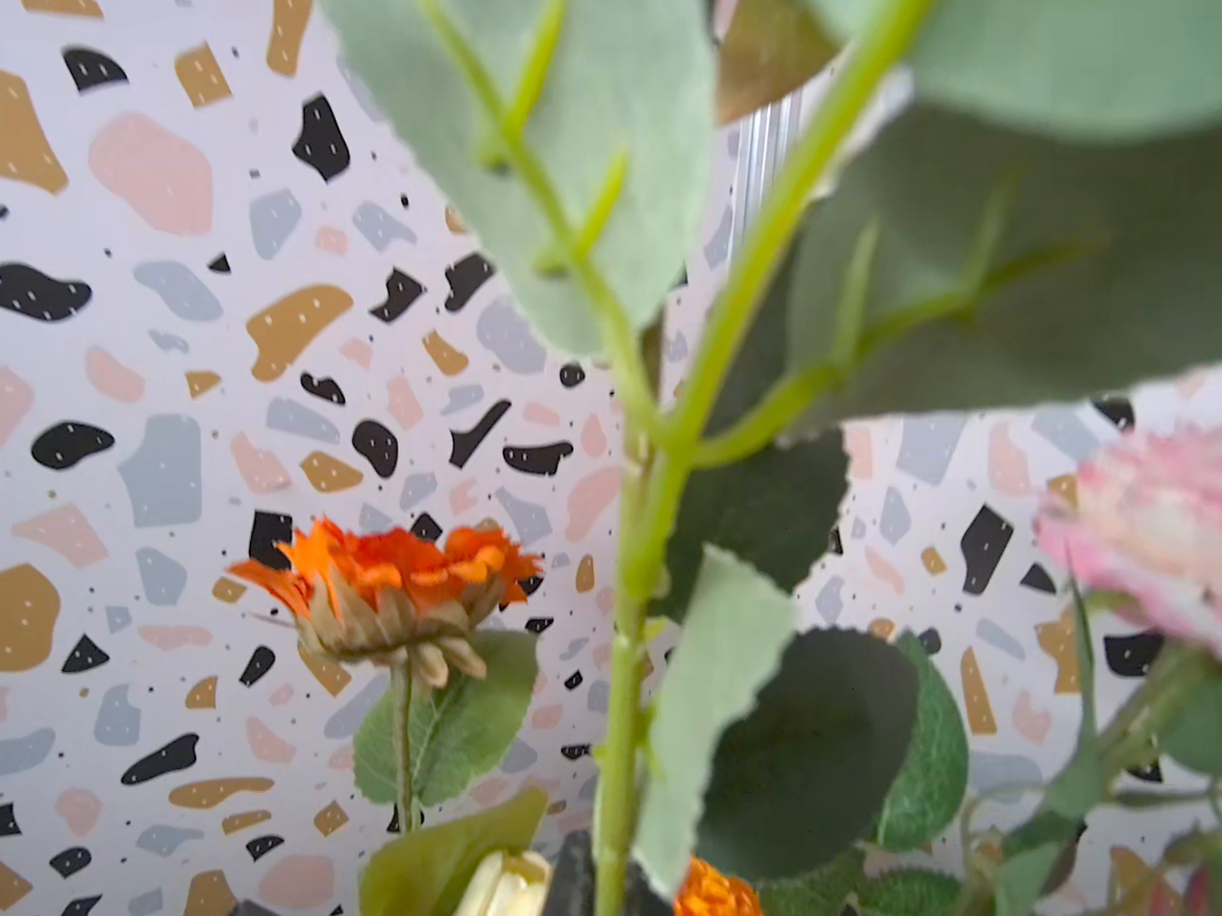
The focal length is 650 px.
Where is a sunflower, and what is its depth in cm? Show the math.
Pixel: (386, 601)
Opposite edges: (382, 664), (385, 533)
Apparent size = sqrt((385 - 382)**2 + (664 - 533)**2) = 131 px
Physical size ~ 4.0 cm
Distance from the camera = focal length * physical size / apparent size = 650 * 4.0 / 131 = 19.8 cm
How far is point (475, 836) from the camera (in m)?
0.193
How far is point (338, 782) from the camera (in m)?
0.532
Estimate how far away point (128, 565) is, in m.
0.416
